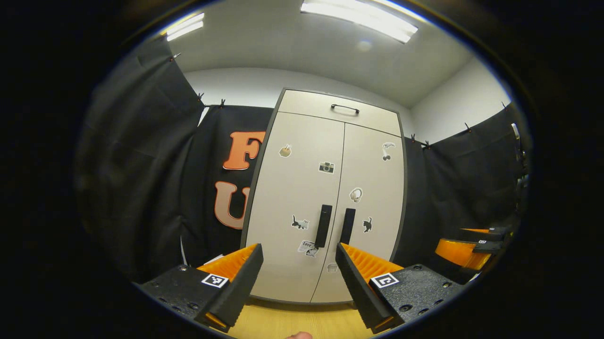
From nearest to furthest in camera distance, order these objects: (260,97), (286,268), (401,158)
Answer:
(286,268), (401,158), (260,97)

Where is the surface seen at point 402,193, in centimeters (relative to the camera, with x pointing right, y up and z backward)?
(37.2, -8.9, -45.3)

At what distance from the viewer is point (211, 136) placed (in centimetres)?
92.3

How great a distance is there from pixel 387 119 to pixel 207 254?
1.45 meters

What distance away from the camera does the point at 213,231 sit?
817 mm

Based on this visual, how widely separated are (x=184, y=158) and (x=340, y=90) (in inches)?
79.51

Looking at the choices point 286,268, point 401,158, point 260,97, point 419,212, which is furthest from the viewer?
point 260,97

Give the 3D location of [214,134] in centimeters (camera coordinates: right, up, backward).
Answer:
(-61.4, 30.4, -93.3)

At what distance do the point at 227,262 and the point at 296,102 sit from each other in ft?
2.00

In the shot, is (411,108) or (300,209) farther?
(411,108)

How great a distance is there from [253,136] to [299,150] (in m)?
0.58

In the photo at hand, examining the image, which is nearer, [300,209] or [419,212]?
[300,209]

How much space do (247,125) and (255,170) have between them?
0.66 m

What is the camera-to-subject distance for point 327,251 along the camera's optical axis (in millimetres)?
407

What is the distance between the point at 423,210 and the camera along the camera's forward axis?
834 millimetres

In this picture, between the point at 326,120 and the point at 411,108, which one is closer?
the point at 326,120

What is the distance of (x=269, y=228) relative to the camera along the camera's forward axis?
416 mm

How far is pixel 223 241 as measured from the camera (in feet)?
2.65

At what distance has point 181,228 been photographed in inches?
27.77

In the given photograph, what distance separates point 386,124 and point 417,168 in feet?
2.22

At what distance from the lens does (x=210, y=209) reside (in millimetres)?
839

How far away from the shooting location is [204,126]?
2.931 feet

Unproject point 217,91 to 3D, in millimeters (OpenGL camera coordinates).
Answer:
(-1156, 1283, -1597)
